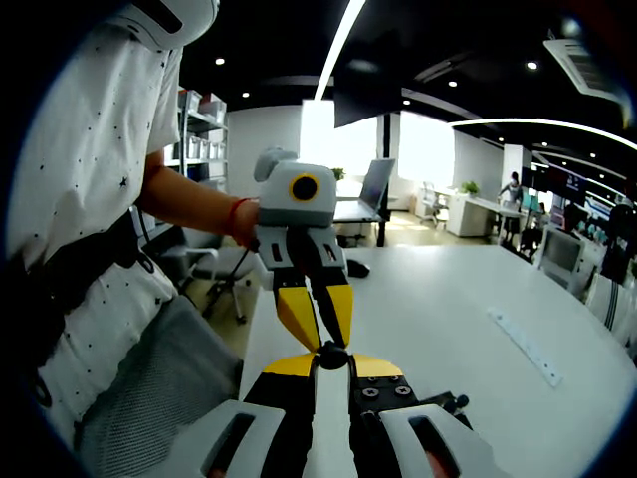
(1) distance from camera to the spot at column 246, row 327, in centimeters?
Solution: I'd estimate 137.4 cm.
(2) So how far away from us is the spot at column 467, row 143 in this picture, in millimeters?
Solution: Estimated at 4156 mm.
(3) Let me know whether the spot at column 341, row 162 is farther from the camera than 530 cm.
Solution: No.
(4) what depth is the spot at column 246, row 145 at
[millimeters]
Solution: The camera is 3584 mm from the spot at column 246, row 145.
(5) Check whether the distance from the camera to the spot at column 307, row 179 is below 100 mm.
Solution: No.
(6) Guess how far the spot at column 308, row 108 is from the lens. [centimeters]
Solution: Maybe 348.3 cm.
